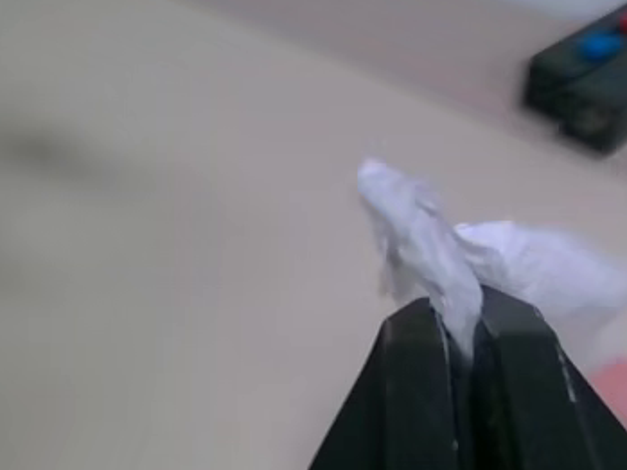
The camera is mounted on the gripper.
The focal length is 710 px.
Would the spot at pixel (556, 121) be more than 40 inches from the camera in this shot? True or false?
false

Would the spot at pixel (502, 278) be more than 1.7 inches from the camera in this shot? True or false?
true

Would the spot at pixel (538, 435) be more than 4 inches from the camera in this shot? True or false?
false

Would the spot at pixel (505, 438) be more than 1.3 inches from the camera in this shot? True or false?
true

